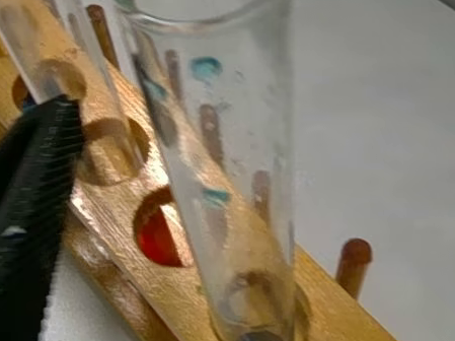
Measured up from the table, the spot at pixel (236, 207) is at 0.148 m.
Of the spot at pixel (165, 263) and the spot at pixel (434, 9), the spot at pixel (165, 263) is higher.
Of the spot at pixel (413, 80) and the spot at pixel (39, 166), the spot at pixel (39, 166) is higher.
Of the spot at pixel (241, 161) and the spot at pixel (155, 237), the spot at pixel (155, 237) is lower.
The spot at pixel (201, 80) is 0.174 m above the table.
